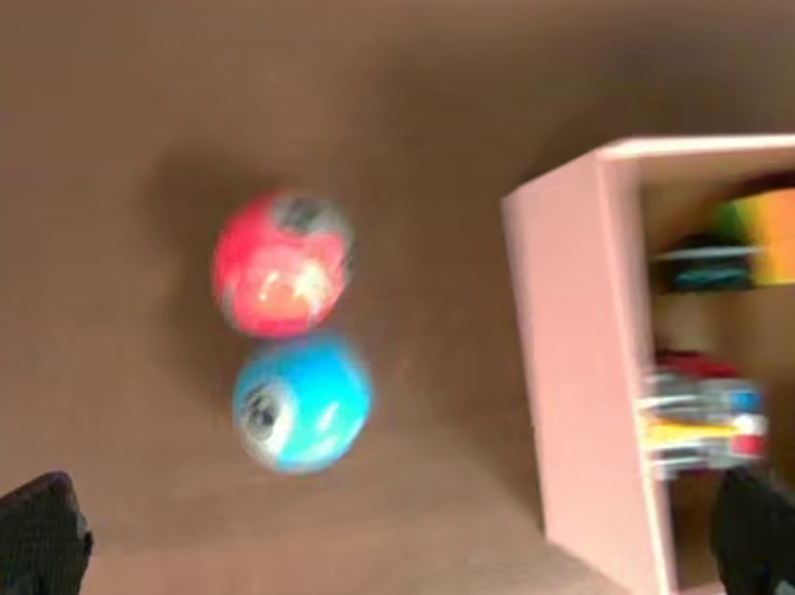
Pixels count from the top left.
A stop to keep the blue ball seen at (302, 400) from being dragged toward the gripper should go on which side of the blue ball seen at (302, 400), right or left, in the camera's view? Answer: right
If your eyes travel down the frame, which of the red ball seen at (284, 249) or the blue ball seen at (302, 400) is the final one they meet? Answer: the blue ball
